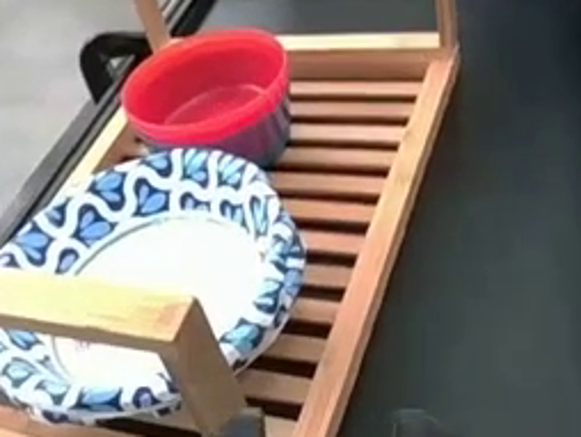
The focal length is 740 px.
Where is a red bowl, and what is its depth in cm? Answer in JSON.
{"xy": [202, 97], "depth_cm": 56.2}
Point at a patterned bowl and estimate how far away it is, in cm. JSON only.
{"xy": [177, 223], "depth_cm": 46.1}
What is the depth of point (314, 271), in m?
0.45
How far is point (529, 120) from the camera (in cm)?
49.8
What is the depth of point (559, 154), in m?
0.47
